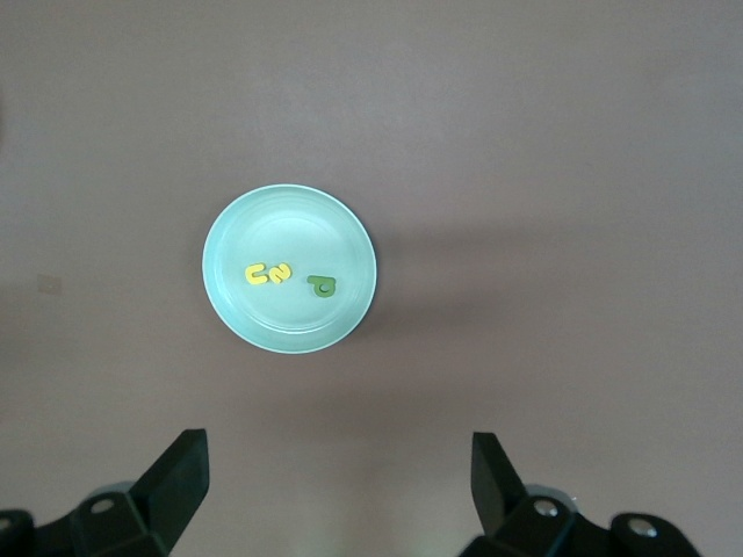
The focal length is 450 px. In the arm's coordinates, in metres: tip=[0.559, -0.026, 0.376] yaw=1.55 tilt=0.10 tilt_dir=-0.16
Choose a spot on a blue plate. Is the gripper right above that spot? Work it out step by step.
Blue plate: at (290, 261)
Spot straight below the gripper: (365, 265)
Offset right in the image ≈ -0.089 m
Offset up in the image ≈ 0.003 m
Image right, in the arm's axes = (cos(yaw), sin(yaw)) = (cos(1.55), sin(1.55)) = (0.021, 1.000)
Image up, in the arm's axes = (-sin(yaw), cos(yaw)) = (-1.000, 0.021)
Move = offset right × image right + offset up × image up = -0.089 × (0.021, 1.000) + 0.003 × (-1.000, 0.021) = (-0.005, -0.089) m
Target = tip + move = (0.559, -0.026) + (-0.005, -0.089) = (0.554, -0.115) m
Length of the move = √((-0.005)² + (-0.089)²) = 0.089 m
Lined up (within 0.02 m)? 0.089 ≥ 0.02, so no
